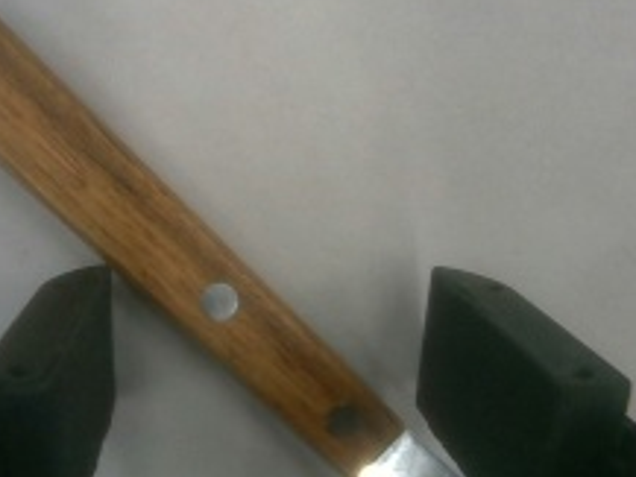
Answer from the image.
whats closer to the camera the wooden handle at <148, 232> or the spot at <60, 434>
a. the spot at <60, 434>
b. the wooden handle at <148, 232>
=> a
Please tell me the depth of the spot at <54, 291> as seen from the camera.
a. 21 in
b. 6 in
c. 3 in
d. 11 in
=> c
For this image, determine the depth of the spot at <153, 218>.
a. 4 in
b. 2 in
c. 8 in
d. 1 in
=> a
Give the depth of the spot at <587, 399> relative to the camera.
a. 2 in
b. 3 in
c. 1 in
=> b
How far back from the lens is the spot at <364, 220>?
a. 4 in
b. 7 in
=> a
between the spot at <13, 124> and the spot at <605, 218> which is further from camera
a. the spot at <605, 218>
b. the spot at <13, 124>
=> a
